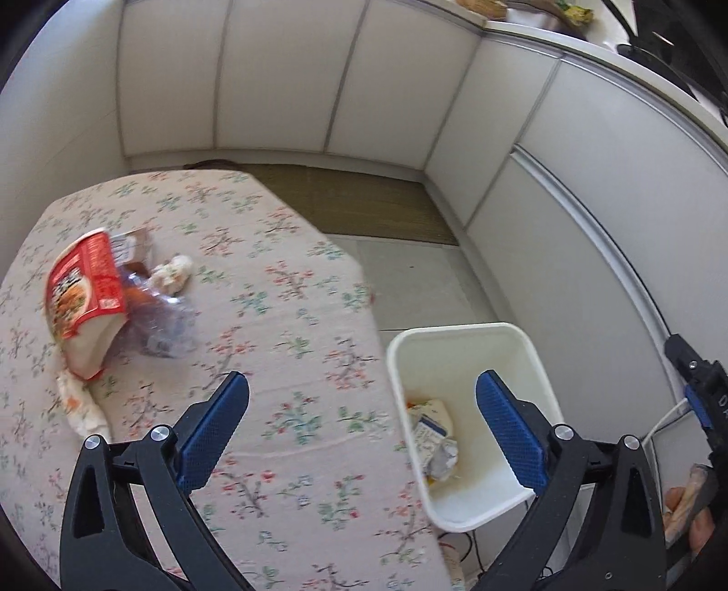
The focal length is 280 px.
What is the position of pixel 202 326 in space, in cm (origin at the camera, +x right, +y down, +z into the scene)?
(-15.8, 2.8, 24.2)

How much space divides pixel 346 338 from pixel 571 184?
0.567 metres

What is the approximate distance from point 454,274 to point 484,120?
1.649ft

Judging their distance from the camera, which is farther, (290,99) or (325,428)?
(290,99)

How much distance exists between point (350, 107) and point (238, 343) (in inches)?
34.24

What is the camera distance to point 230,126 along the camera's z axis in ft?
2.421

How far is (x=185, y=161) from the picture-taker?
2.623 feet

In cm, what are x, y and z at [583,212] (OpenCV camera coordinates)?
(45.0, -17.3, 42.6)

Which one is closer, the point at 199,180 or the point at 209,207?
the point at 209,207

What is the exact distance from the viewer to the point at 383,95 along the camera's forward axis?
761 millimetres

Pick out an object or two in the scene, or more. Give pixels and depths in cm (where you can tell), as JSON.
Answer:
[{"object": "red food packet", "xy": [84, 291]}, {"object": "crumpled clear wrapper", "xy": [159, 323]}, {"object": "white bin", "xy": [537, 364], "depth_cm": 32.5}, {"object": "flowered tablecloth", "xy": [273, 318], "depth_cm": 27.1}]

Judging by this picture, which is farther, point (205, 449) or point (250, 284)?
point (250, 284)

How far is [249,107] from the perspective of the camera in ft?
2.298

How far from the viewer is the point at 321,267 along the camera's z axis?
333 millimetres

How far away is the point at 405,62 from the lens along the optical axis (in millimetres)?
664

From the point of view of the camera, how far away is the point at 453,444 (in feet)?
1.368

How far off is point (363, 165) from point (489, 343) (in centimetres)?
88.0

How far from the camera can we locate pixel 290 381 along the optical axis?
23.6 cm
